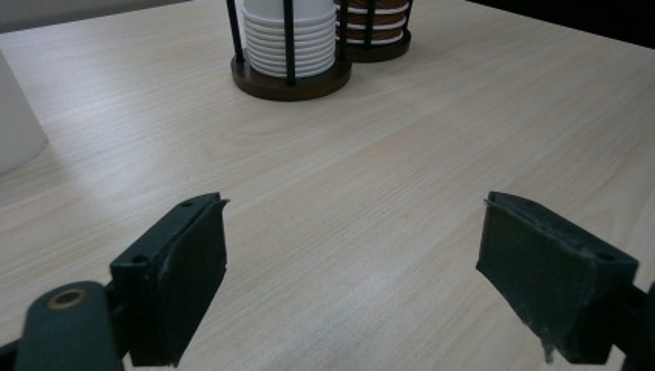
| camera depth of the point at (445, 91) | 286 millimeters. |
| distance from camera to the point at (335, 311) | 143 millimeters. |
| the point at (325, 40) / the point at (407, 306) distance | 209 millimeters. |
| closer: the point at (209, 280) or the point at (407, 306) | The point at (209, 280). |
| measured depth of the point at (325, 40) | 265 millimeters. |
